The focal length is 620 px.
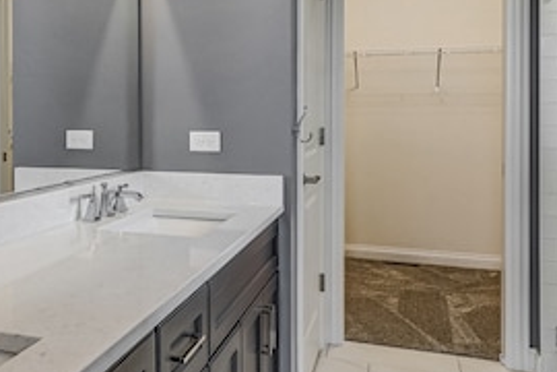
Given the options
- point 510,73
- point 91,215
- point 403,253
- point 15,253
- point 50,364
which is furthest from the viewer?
point 403,253

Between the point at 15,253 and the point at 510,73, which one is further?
the point at 510,73

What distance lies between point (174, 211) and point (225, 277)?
607 mm

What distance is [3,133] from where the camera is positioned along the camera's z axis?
5.14 ft

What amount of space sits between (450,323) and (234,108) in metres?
2.19

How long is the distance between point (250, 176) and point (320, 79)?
95cm

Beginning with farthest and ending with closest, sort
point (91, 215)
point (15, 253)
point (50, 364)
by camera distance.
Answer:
point (91, 215) > point (15, 253) > point (50, 364)

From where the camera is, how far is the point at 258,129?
2.32m

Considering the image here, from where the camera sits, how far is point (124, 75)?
2257mm

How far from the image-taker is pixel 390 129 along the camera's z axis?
16.8 feet

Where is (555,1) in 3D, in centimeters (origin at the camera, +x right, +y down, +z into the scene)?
(122, -85, 299)

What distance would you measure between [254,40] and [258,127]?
0.32m

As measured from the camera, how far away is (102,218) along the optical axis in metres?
2.00

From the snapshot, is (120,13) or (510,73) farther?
(510,73)

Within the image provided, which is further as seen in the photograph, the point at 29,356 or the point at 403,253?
the point at 403,253

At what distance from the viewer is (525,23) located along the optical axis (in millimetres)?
3101

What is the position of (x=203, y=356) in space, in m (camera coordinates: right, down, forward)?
(-0.18, 0.39, 1.48)

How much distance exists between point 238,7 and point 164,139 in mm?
582

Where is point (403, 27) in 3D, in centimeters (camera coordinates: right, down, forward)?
(95, -125, 501)

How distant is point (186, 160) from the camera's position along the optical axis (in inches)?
93.7

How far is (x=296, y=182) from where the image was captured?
2.40 m

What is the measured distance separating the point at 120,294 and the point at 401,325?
285cm

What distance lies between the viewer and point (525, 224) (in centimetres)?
322
